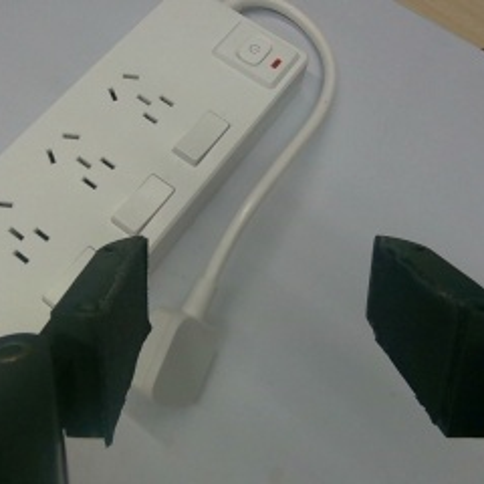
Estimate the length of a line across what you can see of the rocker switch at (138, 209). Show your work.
Actual size ≈ 2.9 cm
Edges: (123, 228), (163, 180)
Size in pixels = √((163 - 123)² + (228 - 180)²) = 62 px
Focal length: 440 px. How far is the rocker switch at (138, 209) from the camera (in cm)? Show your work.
Depth = focal length · actual size / size in pixels = 440 · 2.9 / 62 = 20.6 cm
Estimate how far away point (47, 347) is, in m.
0.070
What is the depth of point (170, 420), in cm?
19.1
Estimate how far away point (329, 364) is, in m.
0.202
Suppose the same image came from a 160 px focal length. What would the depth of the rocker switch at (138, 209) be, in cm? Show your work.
Depth = focal length · actual size / size in pixels = 160 · 2.9 / 62 = 7.5 cm
